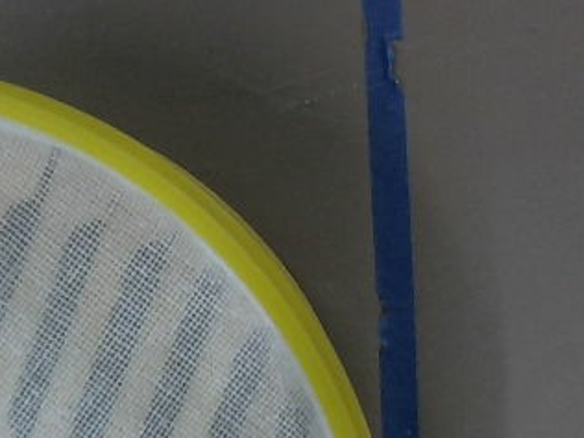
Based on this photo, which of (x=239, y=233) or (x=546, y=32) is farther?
(x=546, y=32)

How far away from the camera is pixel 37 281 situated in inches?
7.97

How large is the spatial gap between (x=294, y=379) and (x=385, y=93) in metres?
0.08

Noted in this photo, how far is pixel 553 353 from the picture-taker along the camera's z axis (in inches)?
9.08

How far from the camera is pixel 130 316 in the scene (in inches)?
7.98

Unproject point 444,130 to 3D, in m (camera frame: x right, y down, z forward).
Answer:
(0.040, -0.023, 0.229)

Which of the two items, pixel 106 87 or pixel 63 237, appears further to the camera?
pixel 106 87

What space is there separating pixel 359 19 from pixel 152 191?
0.254ft

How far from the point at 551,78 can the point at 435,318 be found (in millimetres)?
69

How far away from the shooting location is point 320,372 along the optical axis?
0.18 meters

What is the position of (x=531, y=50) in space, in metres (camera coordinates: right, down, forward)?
(0.062, -0.043, 0.230)

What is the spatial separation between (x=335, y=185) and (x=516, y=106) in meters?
0.05

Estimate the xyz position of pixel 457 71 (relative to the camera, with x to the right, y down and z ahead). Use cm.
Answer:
(4.3, -3.8, 22.9)

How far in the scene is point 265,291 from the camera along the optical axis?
18.6 cm

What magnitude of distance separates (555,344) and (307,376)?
0.08 metres

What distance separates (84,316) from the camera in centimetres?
20.3

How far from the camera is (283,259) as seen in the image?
22.8 cm

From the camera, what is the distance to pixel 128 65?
22.6 cm

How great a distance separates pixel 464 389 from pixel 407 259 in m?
0.04

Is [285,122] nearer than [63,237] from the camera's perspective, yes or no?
No

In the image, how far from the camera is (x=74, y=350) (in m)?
0.20
